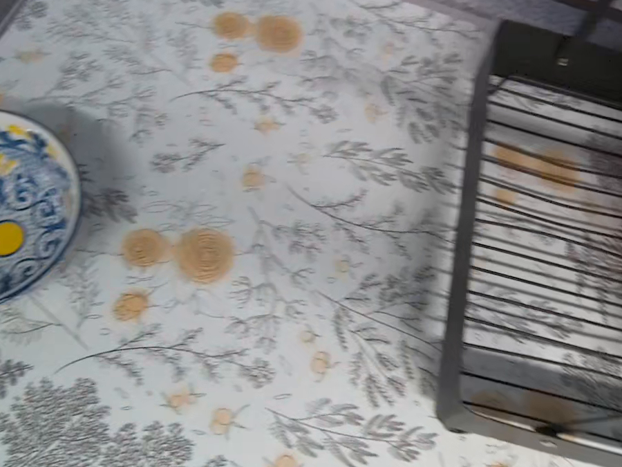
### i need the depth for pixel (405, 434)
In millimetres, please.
287 millimetres.

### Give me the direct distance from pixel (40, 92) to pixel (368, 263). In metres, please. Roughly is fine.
0.27 metres.

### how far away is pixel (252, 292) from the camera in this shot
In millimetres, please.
323 millimetres.

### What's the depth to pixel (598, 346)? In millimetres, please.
315 millimetres.

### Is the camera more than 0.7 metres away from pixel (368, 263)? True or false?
False.

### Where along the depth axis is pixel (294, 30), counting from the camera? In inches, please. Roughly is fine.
17 inches.

